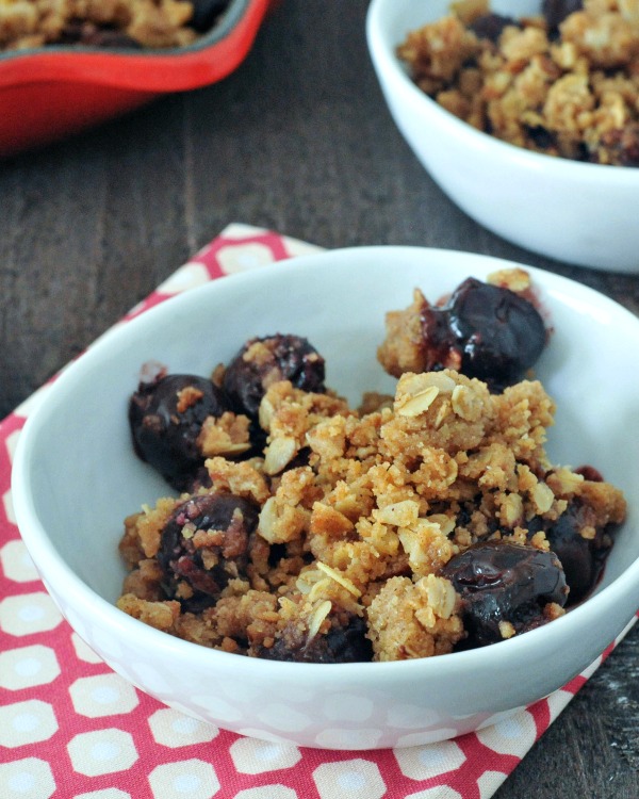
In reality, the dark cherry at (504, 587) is 0.8 inches wide.
